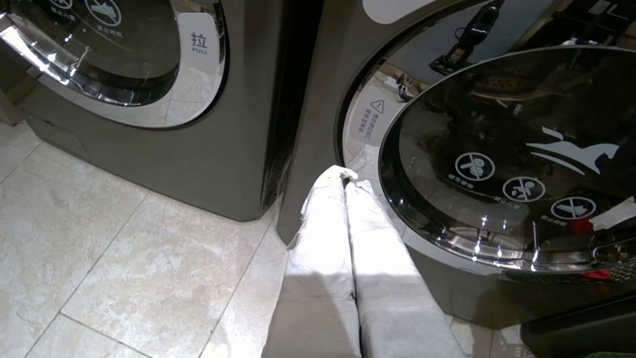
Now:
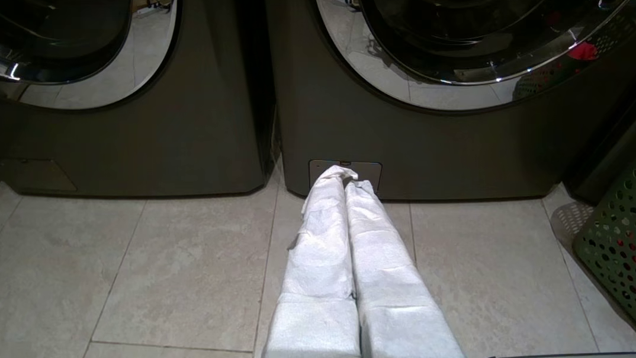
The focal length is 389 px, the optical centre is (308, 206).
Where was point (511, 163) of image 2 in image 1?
[474, 300]
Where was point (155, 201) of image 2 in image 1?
[157, 194]
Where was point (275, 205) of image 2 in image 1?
[260, 242]
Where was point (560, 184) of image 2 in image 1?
[517, 325]
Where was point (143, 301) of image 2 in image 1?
[114, 291]
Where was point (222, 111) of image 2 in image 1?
[235, 163]
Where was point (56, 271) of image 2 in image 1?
[50, 232]
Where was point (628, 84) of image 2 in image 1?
[596, 294]
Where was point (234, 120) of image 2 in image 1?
[244, 172]
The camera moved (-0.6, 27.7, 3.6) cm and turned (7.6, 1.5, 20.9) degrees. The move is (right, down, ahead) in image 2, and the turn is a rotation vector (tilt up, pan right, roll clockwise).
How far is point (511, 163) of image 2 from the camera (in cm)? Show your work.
Same point in image 1: (474, 300)
Lens distortion: small
With the camera's turn undone = (474, 300) rotated by (-7.6, -1.5, -20.9) degrees = (499, 288)
Disparity in y = 288 − 163 = 125 px
Pixels from centre = 288 − 206 = 82 px
Depth = (focal length × move down − pixels from centre × move ahead) ÷ disparity = (389 × 27.7 − 82 × 3.6) ÷ 125 = (10775.3 − 295.2) ÷ 125 = 10480.1 ÷ 125 = 83.8 cm
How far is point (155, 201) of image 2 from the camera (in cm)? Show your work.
Same point in image 1: (157, 194)
Lens distortion: small
With the camera's turn undone = (157, 194) rotated by (-7.6, -1.5, -20.9) degrees = (158, 303)
Disparity in y = 303 − 201 = 102 px
Pixels from centre = 303 − 206 = 97 px
Depth = (focal length × move down − pixels from centre × move ahead) ÷ disparity = (389 × 27.7 − 97 × 3.6) ÷ 102 = (10775.3 − 349.2) ÷ 102 = 10426.1 ÷ 102 = 102.2 cm
